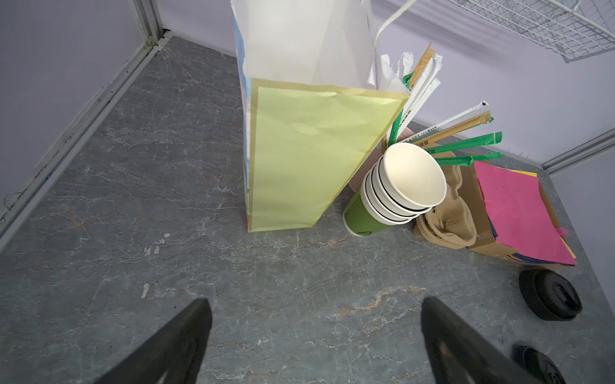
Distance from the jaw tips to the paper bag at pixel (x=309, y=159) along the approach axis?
Roughly 4.9 in.
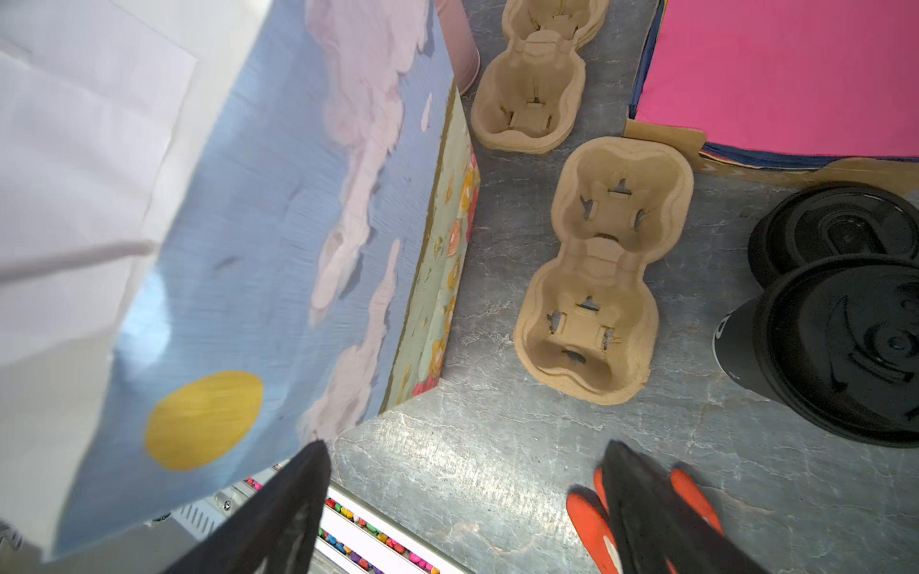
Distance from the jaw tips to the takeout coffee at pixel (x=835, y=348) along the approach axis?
Roughly 2.4 in.
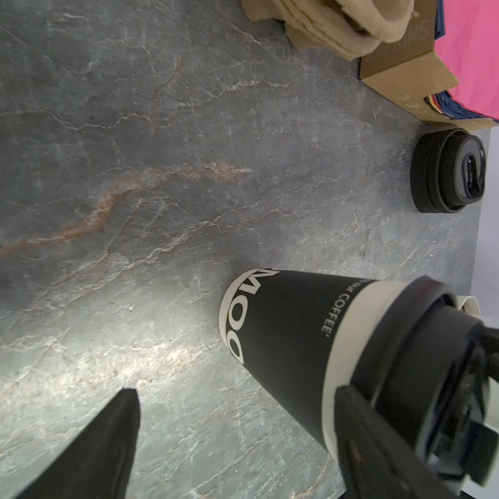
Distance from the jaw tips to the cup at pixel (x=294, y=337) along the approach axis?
Roughly 1.5 in.
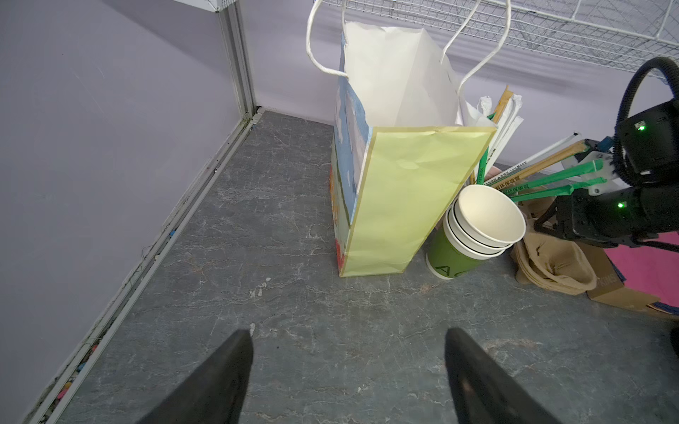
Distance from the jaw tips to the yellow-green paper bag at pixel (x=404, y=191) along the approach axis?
Roughly 6.3 in.
